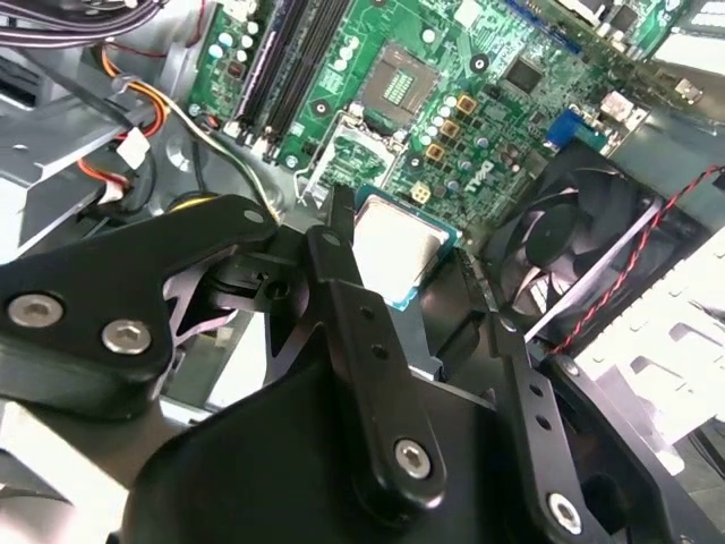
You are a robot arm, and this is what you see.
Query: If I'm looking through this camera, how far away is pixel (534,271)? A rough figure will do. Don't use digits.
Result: Ten inches
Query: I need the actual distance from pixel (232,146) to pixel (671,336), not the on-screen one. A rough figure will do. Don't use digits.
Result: Seventeen inches
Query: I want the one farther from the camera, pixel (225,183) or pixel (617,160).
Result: Pixel (225,183)
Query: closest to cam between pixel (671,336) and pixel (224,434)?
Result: Pixel (224,434)
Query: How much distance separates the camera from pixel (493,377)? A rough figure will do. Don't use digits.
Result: Four inches
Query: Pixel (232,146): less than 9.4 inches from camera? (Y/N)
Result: N
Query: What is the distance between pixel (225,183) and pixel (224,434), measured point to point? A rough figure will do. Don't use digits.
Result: Twelve inches
